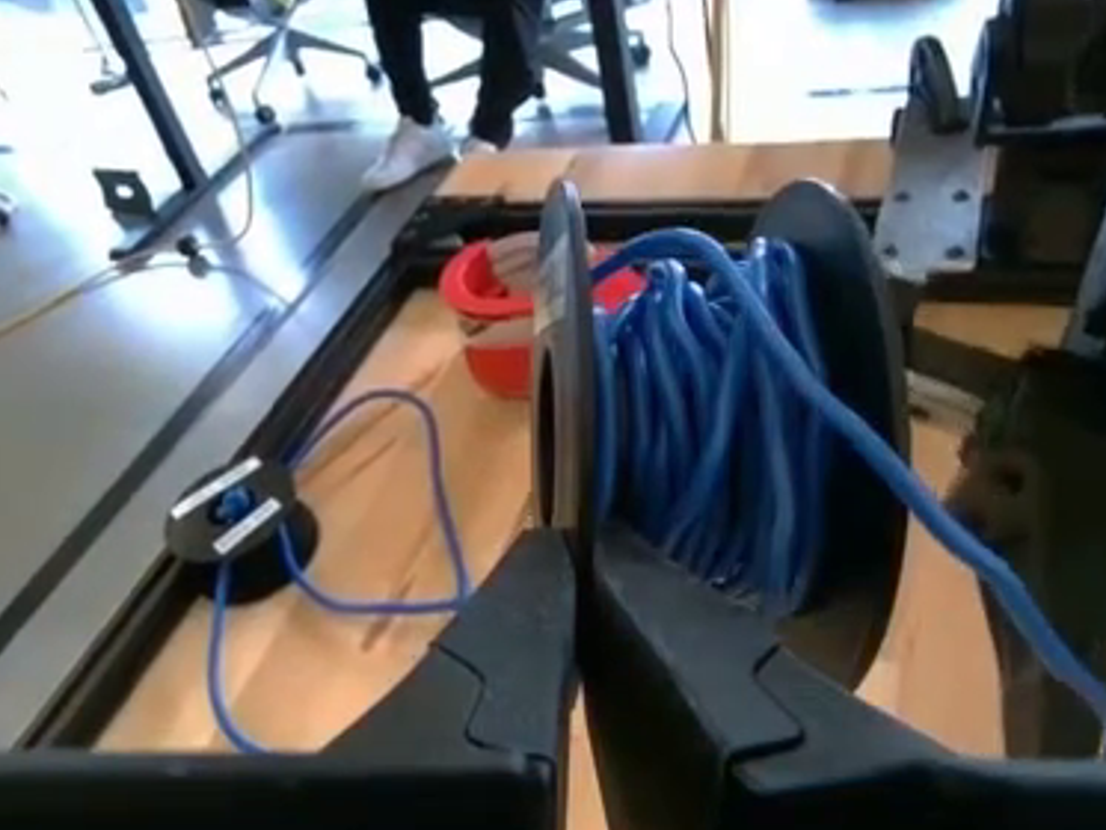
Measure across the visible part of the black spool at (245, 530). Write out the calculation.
Real span ≈ 6.2 cm
Endpoints: (182, 562), (302, 502)
Apparent span = √((302 − 182)² + (562 − 502)²) = 134 px
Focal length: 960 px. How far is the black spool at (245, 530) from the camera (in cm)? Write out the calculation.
Distance from the camera = focal length × real span / apparent span = 960 × 6.2 / 134 = 44.4 cm
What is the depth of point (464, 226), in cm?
64.9
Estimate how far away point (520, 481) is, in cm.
47.9
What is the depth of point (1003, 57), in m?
0.406
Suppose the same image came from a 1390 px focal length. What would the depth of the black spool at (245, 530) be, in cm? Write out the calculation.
Distance from the camera = focal length × real span / apparent span = 1390 × 6.2 / 134 = 64.3 cm
